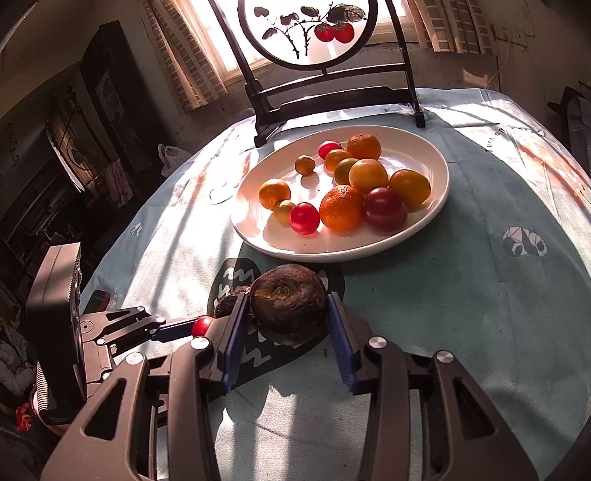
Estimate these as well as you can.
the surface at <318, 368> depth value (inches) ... 5.8
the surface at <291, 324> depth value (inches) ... 4.1
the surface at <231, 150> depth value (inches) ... 20.2
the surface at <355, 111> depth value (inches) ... 18.3
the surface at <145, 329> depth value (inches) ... 6.3
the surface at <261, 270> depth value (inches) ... 8.9
